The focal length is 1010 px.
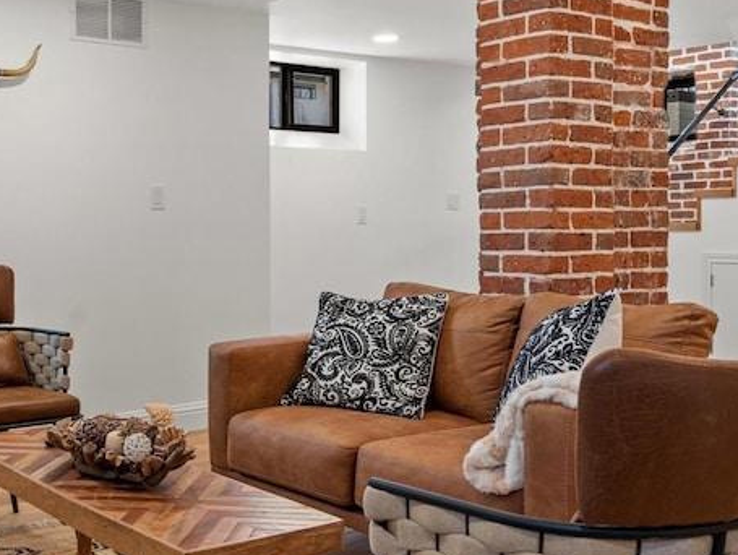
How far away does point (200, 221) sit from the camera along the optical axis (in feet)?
17.3

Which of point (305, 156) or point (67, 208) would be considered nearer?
point (67, 208)

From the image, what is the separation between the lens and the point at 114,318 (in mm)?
4970

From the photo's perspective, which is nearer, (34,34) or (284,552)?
(284,552)

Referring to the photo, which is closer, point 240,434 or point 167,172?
point 240,434

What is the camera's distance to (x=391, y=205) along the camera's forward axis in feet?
23.2

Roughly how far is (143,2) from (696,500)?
428cm

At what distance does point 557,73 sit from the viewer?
3654 millimetres

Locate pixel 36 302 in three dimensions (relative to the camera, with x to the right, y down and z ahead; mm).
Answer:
(-1567, 119, 4699)

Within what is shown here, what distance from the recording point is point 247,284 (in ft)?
17.9

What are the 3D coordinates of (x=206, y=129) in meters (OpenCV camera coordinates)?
(-0.85, -0.78, 5.25)

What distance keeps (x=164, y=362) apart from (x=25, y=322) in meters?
0.78

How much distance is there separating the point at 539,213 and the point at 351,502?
134 centimetres

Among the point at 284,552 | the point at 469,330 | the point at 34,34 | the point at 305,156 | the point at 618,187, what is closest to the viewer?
the point at 284,552

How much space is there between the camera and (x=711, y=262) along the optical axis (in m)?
6.54

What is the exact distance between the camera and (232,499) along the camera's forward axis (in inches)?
87.9

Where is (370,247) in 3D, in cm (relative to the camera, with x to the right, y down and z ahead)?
(1, -21, 697)

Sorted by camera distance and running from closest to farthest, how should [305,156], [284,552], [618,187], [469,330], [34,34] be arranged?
[284,552], [469,330], [618,187], [34,34], [305,156]

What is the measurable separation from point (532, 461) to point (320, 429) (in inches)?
36.8

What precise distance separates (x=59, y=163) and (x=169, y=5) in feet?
3.32

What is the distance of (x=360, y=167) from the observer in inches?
270

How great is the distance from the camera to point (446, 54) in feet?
22.6

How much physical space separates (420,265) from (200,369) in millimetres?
2399
